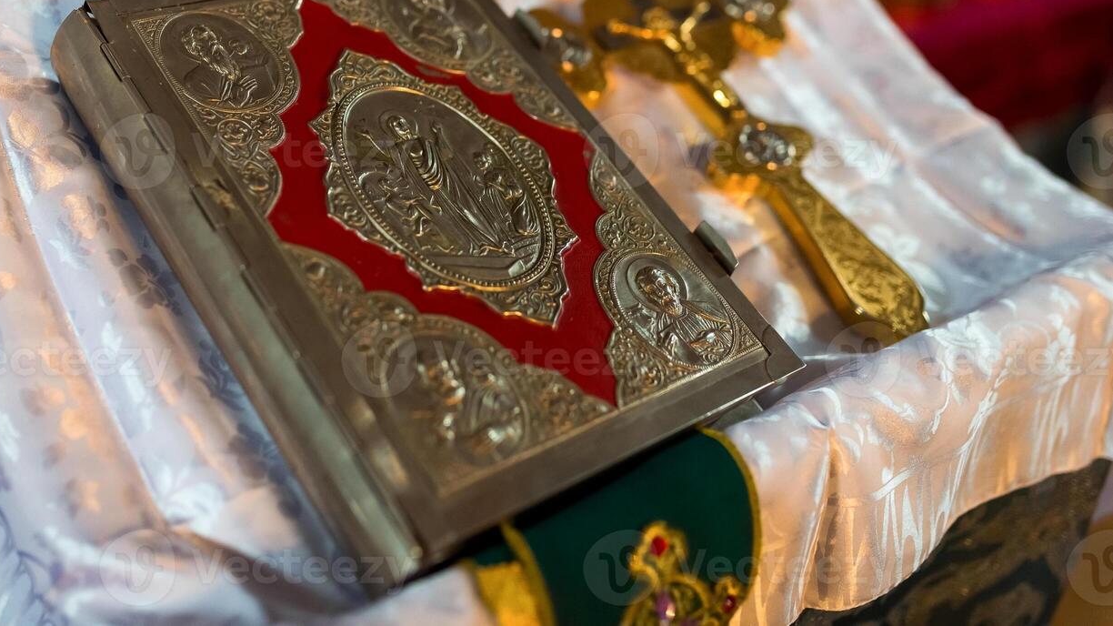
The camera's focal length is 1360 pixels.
Looking at this picture, how long is the embossed metal book cover?
A) 31 centimeters
B) 212 centimeters
C) 59 centimeters
D) 111 centimeters
=> A
